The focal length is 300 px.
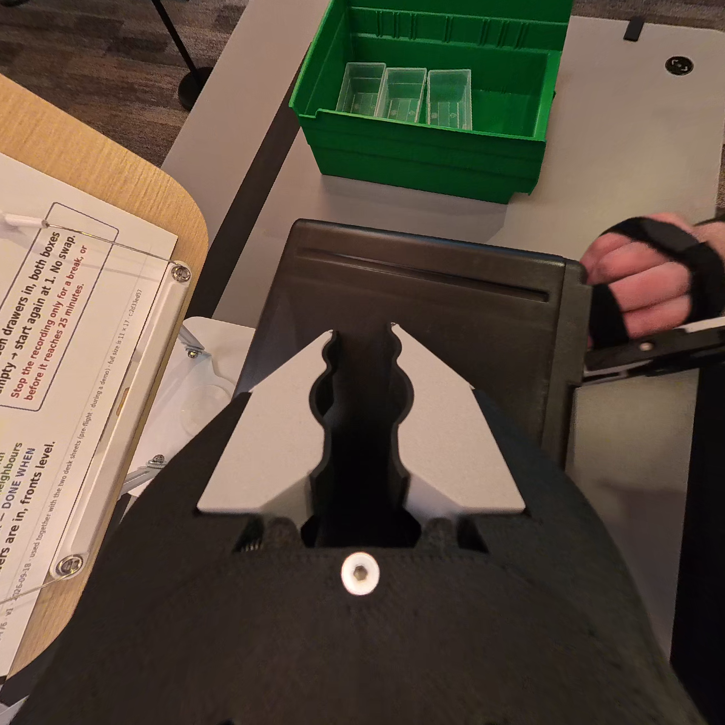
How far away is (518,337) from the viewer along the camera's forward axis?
147 mm

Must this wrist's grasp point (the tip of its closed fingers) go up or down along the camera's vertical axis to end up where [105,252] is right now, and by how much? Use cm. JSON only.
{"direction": "up", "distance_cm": 5.9}

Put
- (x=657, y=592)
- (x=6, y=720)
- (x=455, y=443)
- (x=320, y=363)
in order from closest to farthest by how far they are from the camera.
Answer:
1. (x=455, y=443)
2. (x=320, y=363)
3. (x=657, y=592)
4. (x=6, y=720)

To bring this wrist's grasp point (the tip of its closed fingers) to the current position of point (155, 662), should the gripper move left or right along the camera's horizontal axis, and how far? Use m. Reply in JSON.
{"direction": "left", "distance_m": 0.028}

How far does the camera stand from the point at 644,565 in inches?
11.80

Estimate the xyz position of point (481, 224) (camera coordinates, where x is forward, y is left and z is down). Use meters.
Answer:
(0.401, -0.157, -0.182)

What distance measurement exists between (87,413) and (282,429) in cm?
19.2

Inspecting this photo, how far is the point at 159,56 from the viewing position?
4.985 ft

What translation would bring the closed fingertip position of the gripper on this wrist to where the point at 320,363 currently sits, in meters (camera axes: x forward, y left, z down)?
(-0.045, 0.015, 0.016)

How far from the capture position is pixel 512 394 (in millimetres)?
141

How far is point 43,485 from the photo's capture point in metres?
0.181

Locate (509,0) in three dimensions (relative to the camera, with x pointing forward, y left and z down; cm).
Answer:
(36.3, -17.6, -43.2)

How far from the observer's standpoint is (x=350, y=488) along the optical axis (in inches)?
5.39

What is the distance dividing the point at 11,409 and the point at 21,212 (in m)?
0.117

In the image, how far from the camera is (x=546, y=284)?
0.496ft

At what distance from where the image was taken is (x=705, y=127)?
403mm

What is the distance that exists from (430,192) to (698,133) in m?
0.358

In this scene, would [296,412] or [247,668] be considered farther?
[296,412]

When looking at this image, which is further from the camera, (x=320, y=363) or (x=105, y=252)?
(x=105, y=252)

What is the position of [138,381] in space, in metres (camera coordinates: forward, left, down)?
(0.200, 0.148, 0.013)

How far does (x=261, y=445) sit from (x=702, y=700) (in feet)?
1.565

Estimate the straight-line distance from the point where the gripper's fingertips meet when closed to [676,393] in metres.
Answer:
0.390

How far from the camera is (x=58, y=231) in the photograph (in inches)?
7.51

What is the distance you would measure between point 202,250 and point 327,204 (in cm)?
24.3

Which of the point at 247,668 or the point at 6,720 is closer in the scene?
the point at 247,668

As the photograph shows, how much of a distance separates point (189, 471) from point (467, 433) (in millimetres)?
68

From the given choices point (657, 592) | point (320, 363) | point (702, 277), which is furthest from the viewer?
point (657, 592)
